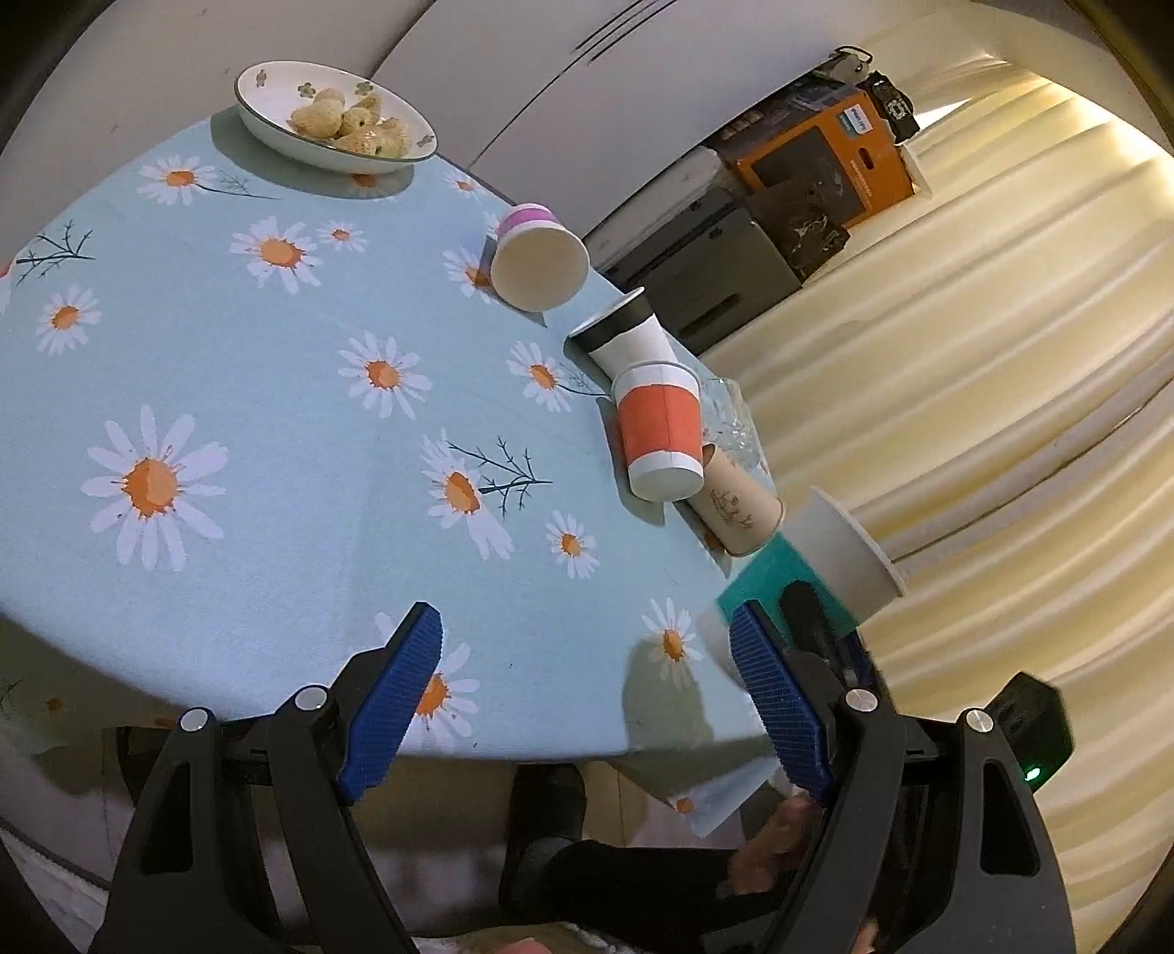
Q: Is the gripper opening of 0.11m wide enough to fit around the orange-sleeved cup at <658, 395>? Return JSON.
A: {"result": true}
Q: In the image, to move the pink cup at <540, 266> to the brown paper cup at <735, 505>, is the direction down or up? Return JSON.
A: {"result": "down"}
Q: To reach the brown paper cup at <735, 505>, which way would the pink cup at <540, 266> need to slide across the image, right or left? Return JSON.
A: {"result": "right"}
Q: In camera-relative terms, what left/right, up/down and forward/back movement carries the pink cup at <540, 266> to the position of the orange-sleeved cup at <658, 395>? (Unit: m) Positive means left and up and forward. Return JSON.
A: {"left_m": -0.088, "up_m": -0.099, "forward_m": 0.014}
